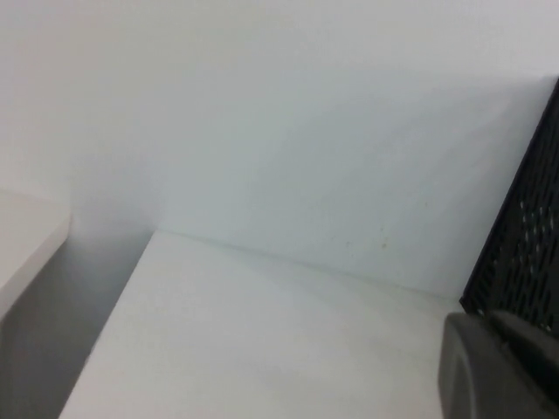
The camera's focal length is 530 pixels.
the spot at 120,133 z-depth (centimeters):
55.2
distance from camera to the spot at 527,305 (centimeters):
51.4
viewer distance to the spot at 458,320 (centimeters):
10.6
depth to the spot at 197,26 (centimeters):
50.9
Distance (the spot at 458,320, the spot at 122,241) (centimeters):
54.4
the spot at 122,241 camera depth (centimeters):
60.6
distance the spot at 351,107 to the spot at 197,26 (centimeters):
17.1
